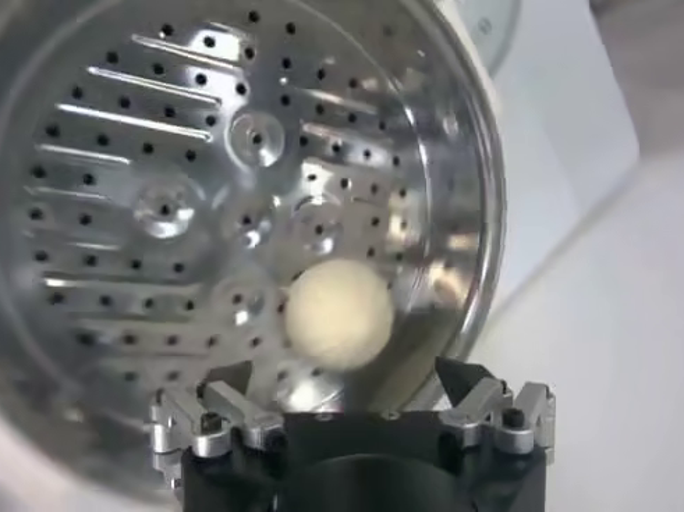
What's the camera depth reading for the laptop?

No laptop in this image

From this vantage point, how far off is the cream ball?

11.1 inches

